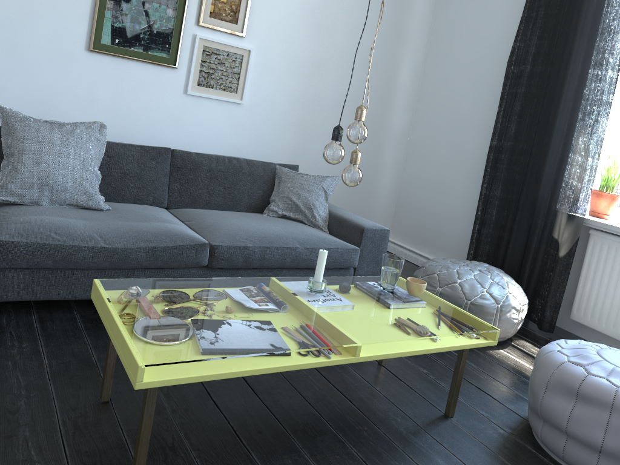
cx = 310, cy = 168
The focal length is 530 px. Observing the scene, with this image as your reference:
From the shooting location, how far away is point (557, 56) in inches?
137

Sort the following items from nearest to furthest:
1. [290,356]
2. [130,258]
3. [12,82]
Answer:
[290,356], [130,258], [12,82]

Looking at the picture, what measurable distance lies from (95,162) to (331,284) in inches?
375

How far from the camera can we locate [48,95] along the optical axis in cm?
321

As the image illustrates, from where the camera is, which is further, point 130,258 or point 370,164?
point 370,164

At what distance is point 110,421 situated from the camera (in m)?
1.71

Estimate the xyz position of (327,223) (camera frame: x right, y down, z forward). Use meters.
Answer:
(0.12, 0.35, 3.49)

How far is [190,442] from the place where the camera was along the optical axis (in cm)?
169

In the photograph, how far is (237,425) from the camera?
71.4 inches

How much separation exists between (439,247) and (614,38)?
200cm

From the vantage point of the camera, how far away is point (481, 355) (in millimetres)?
2829

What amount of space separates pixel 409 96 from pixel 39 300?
3.39 m

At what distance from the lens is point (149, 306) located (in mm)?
10800

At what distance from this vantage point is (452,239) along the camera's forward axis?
4259mm

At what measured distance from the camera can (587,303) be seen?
3.34 metres

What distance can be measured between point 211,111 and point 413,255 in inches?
83.2

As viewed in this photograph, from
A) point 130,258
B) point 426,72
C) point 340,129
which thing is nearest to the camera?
point 340,129

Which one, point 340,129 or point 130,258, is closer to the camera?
point 340,129

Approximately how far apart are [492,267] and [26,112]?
295cm

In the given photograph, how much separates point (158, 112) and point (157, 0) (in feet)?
2.37

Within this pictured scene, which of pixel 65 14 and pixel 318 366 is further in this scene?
pixel 65 14

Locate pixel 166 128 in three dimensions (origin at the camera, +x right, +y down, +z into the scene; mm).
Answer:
(-976, -278, 3620)

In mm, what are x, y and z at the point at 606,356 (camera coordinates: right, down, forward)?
(1137, 721, 2046)
